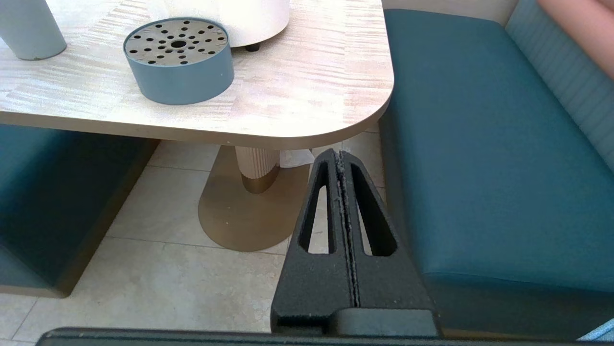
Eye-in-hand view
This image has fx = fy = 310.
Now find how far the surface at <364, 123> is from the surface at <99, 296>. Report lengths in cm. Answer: Somewhere around 102.1 centimetres.
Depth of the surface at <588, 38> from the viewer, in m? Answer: Depth: 0.823 metres.
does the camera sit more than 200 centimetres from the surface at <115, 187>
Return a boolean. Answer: False
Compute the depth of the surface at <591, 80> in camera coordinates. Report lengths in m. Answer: Its depth is about 0.873 metres.
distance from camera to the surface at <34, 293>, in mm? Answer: Somewhere near 915 millimetres.
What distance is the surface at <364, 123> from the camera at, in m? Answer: The camera is 0.368 metres from the surface at <364, 123>.
